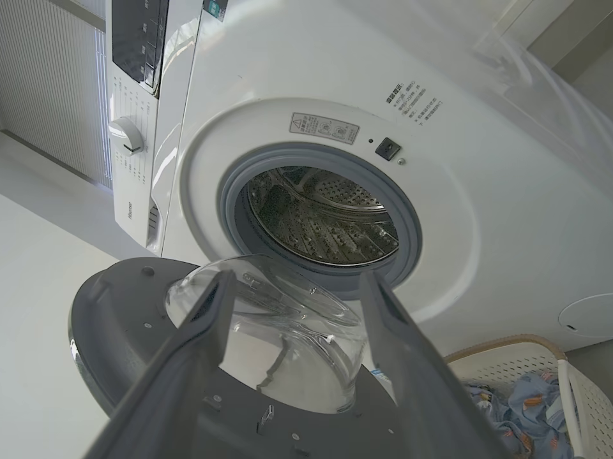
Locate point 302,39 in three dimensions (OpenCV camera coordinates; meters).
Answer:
(-0.004, -0.177, 0.292)

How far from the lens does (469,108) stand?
0.970ft

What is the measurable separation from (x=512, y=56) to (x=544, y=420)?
0.540m

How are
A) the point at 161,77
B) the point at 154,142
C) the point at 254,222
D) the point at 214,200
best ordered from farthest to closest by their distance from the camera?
the point at 254,222, the point at 214,200, the point at 154,142, the point at 161,77

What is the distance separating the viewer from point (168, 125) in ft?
1.367

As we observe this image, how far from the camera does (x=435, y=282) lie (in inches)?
19.94

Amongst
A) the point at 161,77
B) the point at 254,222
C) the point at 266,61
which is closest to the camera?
the point at 266,61

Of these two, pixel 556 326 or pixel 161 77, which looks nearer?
pixel 161 77

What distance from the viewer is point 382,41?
0.907 feet

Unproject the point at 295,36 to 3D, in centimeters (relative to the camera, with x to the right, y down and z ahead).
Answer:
(-1.1, -18.1, 29.3)

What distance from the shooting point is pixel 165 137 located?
17.09 inches

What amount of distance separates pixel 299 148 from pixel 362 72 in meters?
0.128

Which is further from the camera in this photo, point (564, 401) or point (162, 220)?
point (162, 220)

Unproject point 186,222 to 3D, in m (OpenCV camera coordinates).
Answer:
(-0.218, -0.014, 0.561)

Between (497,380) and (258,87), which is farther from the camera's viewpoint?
(497,380)

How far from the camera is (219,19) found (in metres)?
0.300

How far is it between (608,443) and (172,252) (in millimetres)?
733

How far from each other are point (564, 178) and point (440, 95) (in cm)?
14.9

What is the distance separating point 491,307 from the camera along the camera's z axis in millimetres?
481

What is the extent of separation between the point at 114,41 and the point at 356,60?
0.283m

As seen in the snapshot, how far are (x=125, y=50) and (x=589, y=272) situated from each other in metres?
0.611

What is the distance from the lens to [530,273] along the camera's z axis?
0.414 metres

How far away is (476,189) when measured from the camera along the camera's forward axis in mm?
354
